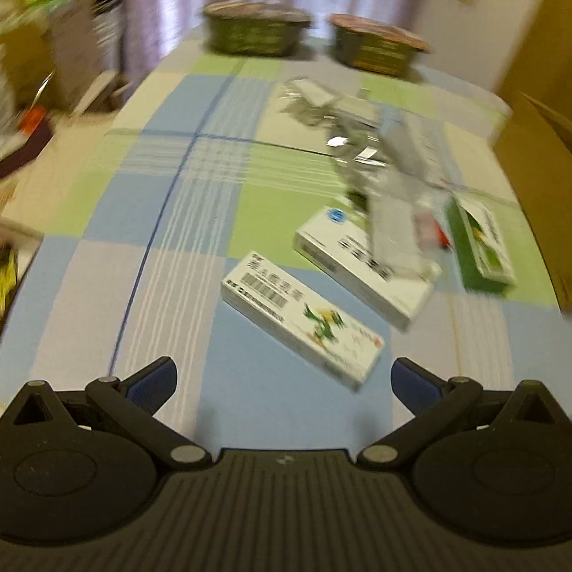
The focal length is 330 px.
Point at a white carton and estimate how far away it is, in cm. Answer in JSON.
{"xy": [327, 336], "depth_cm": 23.2}
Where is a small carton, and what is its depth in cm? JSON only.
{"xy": [481, 251], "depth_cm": 29.9}
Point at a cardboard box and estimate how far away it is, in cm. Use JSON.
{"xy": [537, 155], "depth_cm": 35.3}
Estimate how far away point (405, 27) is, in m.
1.097
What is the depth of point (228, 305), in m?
0.265
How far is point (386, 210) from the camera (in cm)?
28.5
